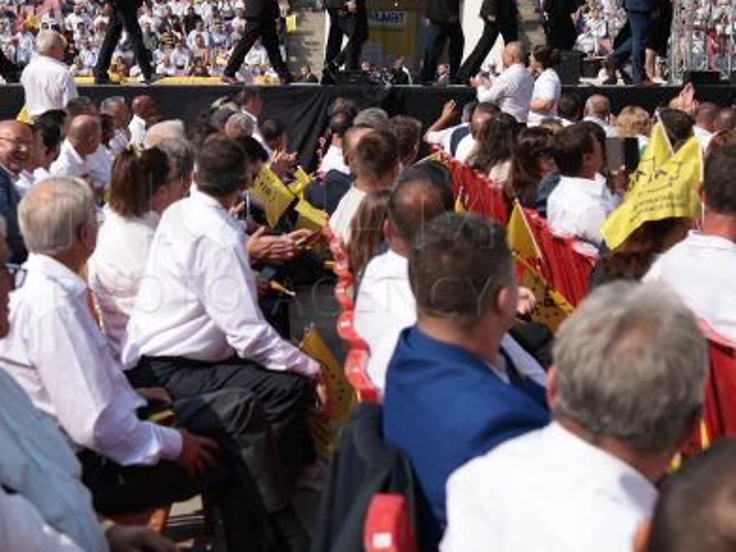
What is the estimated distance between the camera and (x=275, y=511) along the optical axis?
3.57 metres

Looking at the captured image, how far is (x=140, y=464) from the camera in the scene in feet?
10.7

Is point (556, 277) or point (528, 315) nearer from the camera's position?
point (528, 315)

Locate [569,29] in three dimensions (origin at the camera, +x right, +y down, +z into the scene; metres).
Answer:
(2.48, -3.08, 13.58)

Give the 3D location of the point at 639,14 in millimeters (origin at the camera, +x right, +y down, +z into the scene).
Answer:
(3028, -2953, 12345)

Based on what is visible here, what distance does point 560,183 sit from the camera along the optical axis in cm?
584

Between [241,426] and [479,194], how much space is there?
3728 mm

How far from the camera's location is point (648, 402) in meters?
1.88

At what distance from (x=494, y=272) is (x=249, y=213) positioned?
454 cm

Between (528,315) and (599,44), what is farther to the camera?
(599,44)

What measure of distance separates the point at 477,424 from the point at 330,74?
34.2 ft

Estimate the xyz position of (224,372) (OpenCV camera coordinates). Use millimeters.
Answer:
(-542, 360, 4046)

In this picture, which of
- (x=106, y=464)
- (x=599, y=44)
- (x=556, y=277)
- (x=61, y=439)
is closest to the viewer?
(x=61, y=439)

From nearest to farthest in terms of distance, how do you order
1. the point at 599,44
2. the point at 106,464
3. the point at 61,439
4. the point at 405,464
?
the point at 405,464
the point at 61,439
the point at 106,464
the point at 599,44

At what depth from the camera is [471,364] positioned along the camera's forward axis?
2433 millimetres

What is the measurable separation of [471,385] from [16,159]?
4999 mm

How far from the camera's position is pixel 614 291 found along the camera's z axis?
6.56 feet

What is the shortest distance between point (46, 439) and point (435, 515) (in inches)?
38.8

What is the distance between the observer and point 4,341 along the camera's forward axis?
3.26 m

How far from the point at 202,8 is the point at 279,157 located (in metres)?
19.6

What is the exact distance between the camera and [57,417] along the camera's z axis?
125 inches

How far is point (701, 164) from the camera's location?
15.9 ft

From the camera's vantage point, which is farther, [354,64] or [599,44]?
[599,44]
